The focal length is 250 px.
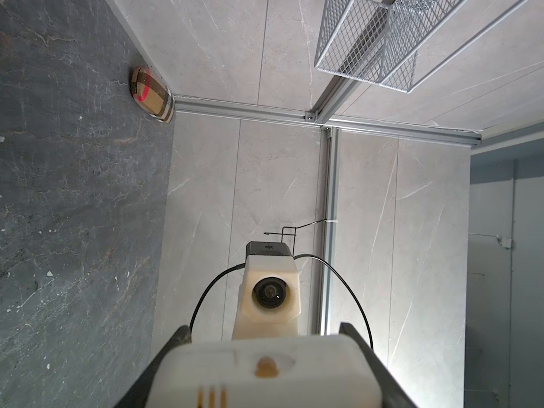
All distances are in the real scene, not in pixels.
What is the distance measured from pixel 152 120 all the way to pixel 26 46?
0.308 metres

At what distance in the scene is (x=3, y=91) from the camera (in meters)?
0.206

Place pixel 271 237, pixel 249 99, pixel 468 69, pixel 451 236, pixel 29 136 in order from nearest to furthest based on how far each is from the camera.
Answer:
pixel 29 136 → pixel 468 69 → pixel 249 99 → pixel 271 237 → pixel 451 236

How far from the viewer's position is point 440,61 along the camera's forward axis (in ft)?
1.543

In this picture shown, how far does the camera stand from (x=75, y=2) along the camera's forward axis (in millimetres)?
277

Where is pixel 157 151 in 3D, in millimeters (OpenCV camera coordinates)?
(-267, -116, 575)

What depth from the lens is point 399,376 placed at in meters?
0.787

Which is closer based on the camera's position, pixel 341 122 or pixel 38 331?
pixel 38 331

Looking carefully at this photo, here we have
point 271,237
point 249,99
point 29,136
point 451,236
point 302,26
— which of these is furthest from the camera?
point 451,236

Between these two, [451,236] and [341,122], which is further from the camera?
[451,236]

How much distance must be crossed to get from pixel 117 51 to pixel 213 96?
0.336 m

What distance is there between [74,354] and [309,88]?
2.130 feet

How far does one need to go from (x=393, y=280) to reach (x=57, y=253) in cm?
82.5

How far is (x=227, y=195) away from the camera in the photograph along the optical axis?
75.3 cm

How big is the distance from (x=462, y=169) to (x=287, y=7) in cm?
77.6

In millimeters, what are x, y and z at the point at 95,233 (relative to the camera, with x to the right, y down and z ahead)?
(-259, 39, 359)

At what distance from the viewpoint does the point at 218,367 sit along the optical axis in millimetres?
64

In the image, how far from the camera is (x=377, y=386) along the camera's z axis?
2.59 inches

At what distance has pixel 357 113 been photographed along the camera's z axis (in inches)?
29.28

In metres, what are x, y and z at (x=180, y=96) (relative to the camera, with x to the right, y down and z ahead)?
(-0.262, -0.288, 0.701)

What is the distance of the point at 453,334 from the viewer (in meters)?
0.807

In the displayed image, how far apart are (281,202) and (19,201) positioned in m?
0.600

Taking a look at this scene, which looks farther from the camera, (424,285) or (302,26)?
(424,285)
